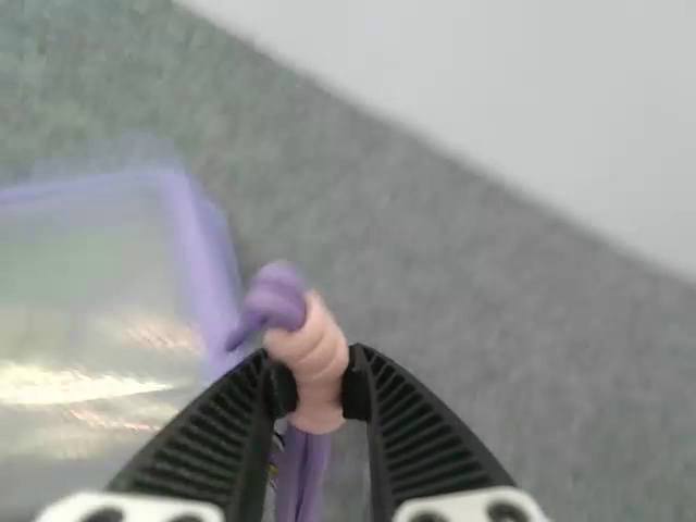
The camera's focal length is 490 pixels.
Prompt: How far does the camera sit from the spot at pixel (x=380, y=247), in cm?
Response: 33.6

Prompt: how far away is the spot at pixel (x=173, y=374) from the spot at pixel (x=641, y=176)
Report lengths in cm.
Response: 44.8

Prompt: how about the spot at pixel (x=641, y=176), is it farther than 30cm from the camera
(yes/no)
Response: yes

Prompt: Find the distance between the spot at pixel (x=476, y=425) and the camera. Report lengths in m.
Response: 0.292

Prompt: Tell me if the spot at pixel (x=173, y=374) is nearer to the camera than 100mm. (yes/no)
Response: no

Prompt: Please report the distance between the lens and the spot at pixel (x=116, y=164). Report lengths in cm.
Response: 27.2

